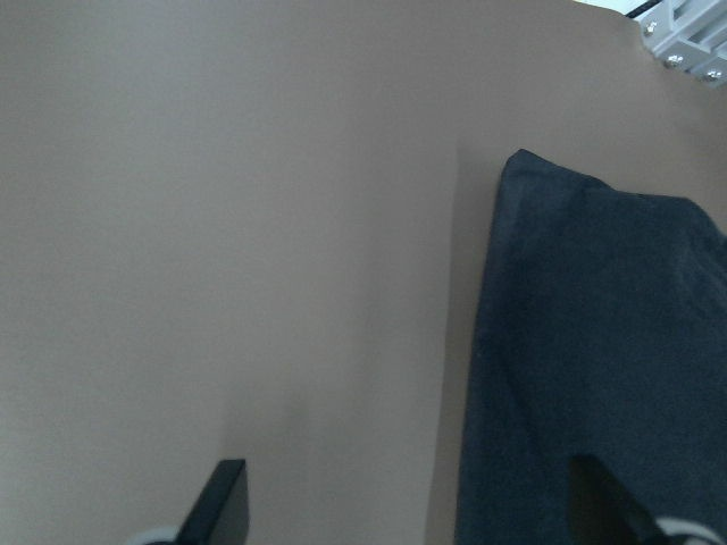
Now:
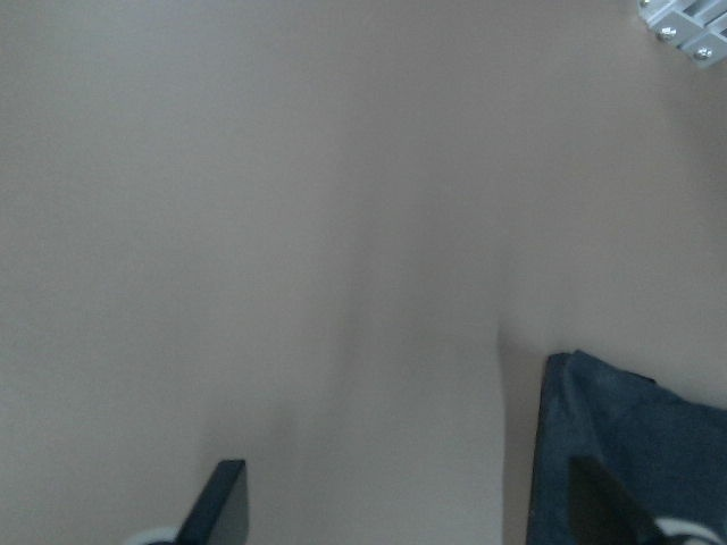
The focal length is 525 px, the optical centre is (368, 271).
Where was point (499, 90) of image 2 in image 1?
[511, 143]
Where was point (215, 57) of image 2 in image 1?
[236, 154]
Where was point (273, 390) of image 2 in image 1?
[323, 475]
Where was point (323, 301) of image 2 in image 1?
[362, 381]
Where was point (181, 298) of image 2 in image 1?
[228, 396]
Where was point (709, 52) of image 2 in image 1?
[718, 74]
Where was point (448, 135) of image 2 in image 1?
[466, 197]
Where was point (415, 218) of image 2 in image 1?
[442, 285]
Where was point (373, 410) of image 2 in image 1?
[420, 482]
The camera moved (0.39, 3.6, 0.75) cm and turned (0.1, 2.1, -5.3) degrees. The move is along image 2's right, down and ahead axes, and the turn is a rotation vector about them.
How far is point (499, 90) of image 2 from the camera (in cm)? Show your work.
In image 1: (511, 143)
Lens distortion: small
Without the rotation = (511, 143) rotated by (-0.1, -2.1, 5.3) degrees = (502, 158)
Disparity in y = 158 - 90 = 68 px
Pixels from centre = 158 - 271 = -113 px
Depth = (focal length * move down - pixels from centre * move ahead) / disparity = (525 * 3.6 - (-113) * 0.75) / 68 = (1890 - (-84.75)) / 68 = 1974.75 / 68 = 29.0 cm
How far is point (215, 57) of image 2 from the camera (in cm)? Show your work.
In image 1: (236, 154)
Lens distortion: small
Without the rotation = (236, 154) rotated by (-0.1, -2.1, 5.3) degrees = (227, 141)
Disparity in y = 141 - 57 = 84 px
Pixels from centre = 141 - 271 = -130 px
Depth = (focal length * move down - pixels from centre * move ahead) / disparity = (525 * 3.6 - (-130) * 0.75) / 84 = (1890 - (-97.5)) / 84 = 1987.5 / 84 = 23.7 cm
